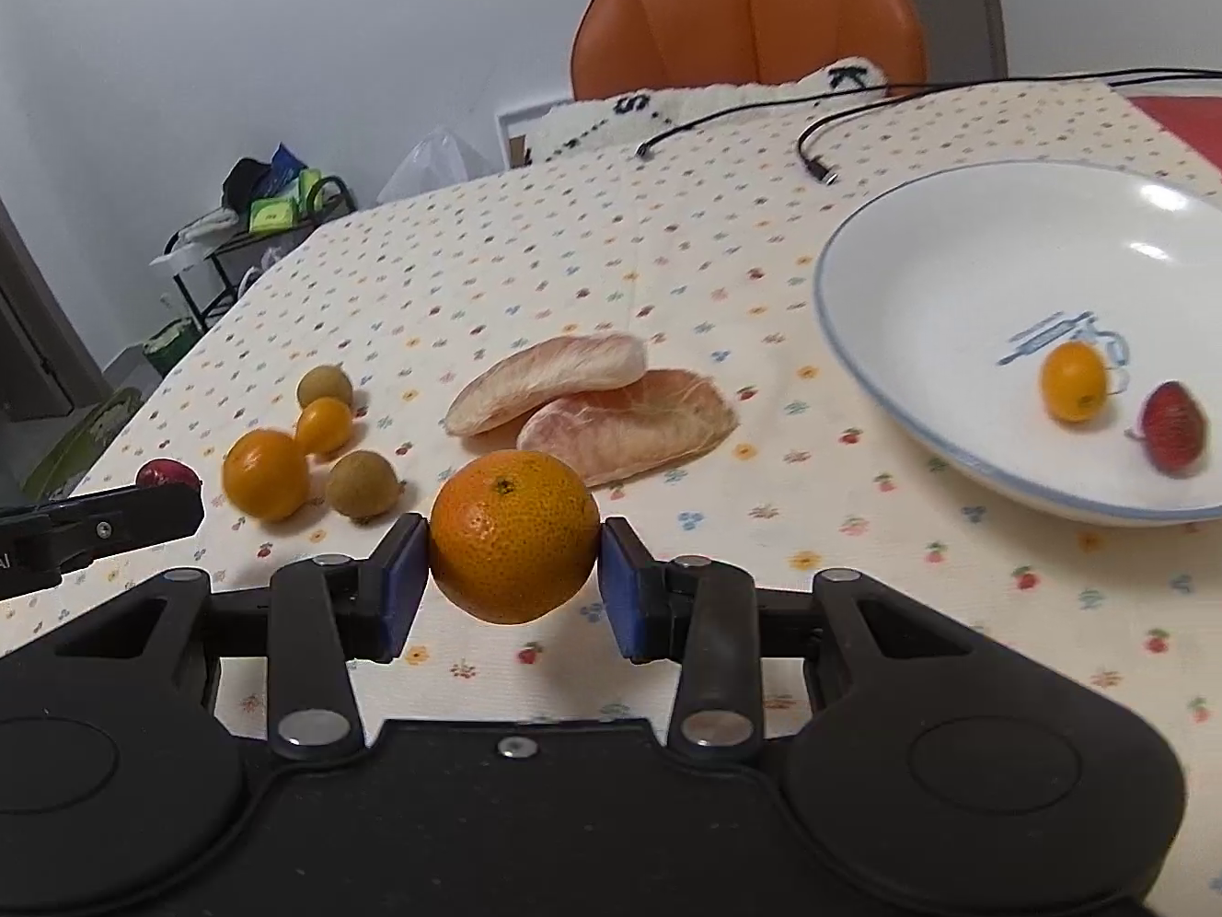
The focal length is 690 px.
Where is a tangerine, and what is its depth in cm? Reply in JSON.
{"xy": [514, 537], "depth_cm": 12.9}
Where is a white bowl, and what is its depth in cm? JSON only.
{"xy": [913, 274], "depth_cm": 24.1}
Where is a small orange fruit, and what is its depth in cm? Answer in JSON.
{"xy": [1074, 381], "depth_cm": 15.9}
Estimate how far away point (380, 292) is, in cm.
44.1
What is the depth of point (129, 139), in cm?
202.4
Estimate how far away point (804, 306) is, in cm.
27.8
